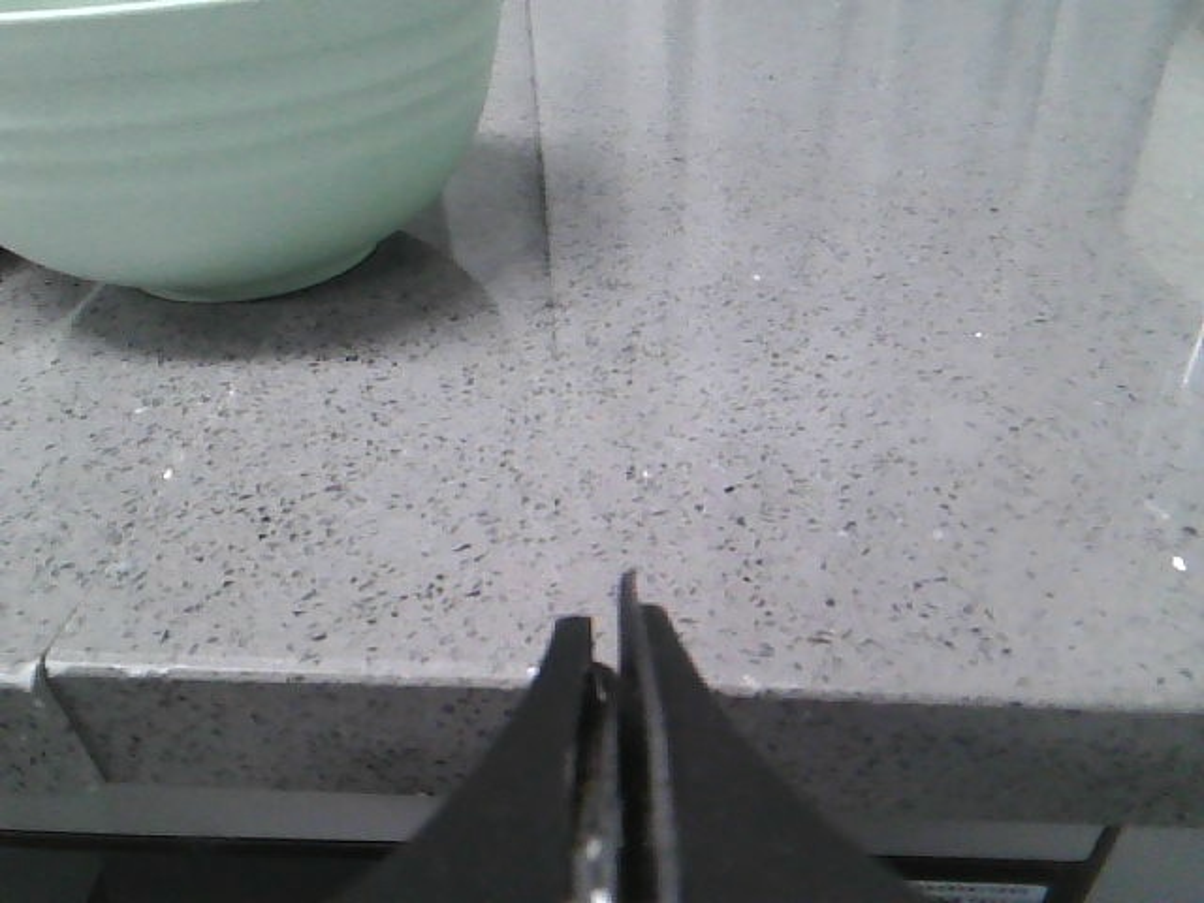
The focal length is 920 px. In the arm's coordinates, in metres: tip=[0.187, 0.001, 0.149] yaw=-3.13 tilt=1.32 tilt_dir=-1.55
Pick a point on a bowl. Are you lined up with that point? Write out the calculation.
Bowl: pixel (228, 142)
Going straight down, the gripper lands at: (634, 875)
Error right in the picture: about -0.089 m
Error up in the picture: about 0.145 m
Picture right, in the arm's axes = (cos(yaw), sin(yaw)) = (cos(-3.13), sin(-3.13)) = (-1.000, -0.012)
Picture up, in the arm's axes = (-sin(yaw), cos(yaw)) = (0.012, -1.000)
Move = error right * picture right + error up * picture up = -0.089 * (-1.000, -0.012) + 0.145 * (0.012, -1.000) = (0.091, -0.144) m
Target = tip + move = (0.187, 0.001) + (0.091, -0.144) = (0.278, -0.143) m
Length of the move = sqrt(0.091^2 + (-0.144)^2) = 0.170 m
Lined up (within 0.02 m)? 0.170 >= 0.02, so no
